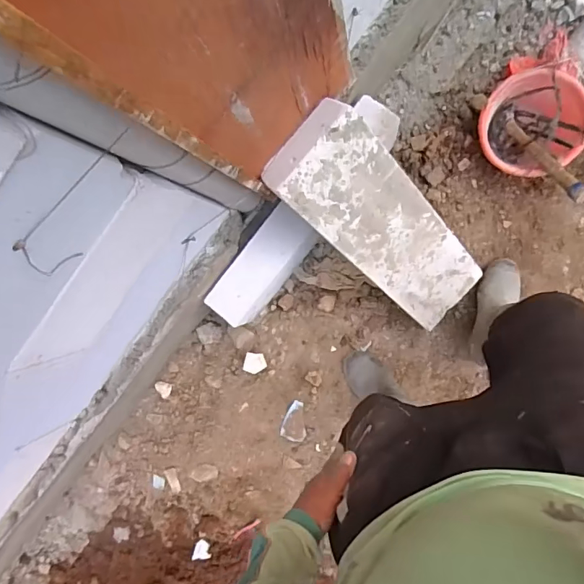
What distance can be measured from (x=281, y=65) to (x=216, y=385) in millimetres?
879

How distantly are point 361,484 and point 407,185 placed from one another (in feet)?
1.94

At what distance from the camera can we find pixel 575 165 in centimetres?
123.2

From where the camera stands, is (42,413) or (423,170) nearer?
(42,413)

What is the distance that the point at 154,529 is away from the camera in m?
1.36

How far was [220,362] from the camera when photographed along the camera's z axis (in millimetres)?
1290

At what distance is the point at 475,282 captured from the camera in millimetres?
1136

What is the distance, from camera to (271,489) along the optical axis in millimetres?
1282

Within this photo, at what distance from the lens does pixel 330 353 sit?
1250 millimetres

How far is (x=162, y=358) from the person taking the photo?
1298 mm

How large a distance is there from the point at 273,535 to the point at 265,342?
2.440 ft

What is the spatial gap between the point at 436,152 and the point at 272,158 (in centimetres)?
53.2

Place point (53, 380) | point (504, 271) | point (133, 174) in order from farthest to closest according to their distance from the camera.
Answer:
point (504, 271) → point (53, 380) → point (133, 174)

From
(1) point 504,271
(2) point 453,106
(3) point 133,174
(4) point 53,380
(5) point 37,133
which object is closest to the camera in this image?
(5) point 37,133

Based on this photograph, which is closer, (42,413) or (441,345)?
(42,413)

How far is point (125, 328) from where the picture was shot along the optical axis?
3.037 ft

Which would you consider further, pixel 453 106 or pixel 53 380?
pixel 453 106

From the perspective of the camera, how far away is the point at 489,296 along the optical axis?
1.12 meters

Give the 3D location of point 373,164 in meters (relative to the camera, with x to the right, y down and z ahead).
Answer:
(0.153, -0.239, 0.873)

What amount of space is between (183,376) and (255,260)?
0.45 m

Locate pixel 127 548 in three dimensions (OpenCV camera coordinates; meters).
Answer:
(-0.487, 0.761, 1.373)

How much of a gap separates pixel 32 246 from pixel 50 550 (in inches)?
51.65

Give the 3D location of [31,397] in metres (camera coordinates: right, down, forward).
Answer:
(-0.429, 0.174, 0.764)
